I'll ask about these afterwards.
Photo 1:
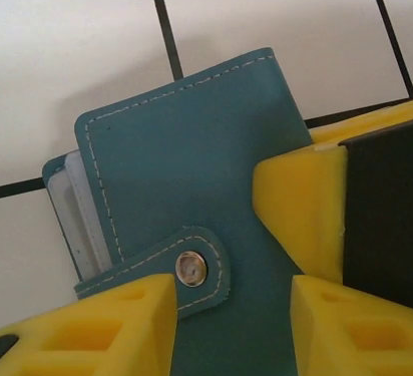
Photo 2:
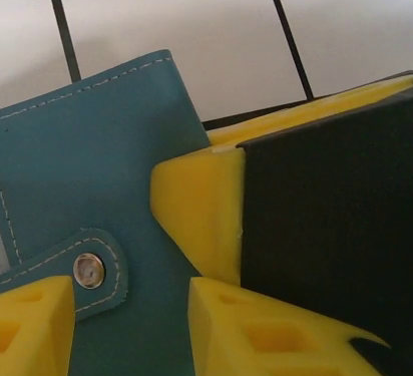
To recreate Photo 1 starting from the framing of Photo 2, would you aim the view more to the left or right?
Left.
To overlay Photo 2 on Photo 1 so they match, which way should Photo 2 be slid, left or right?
Right.
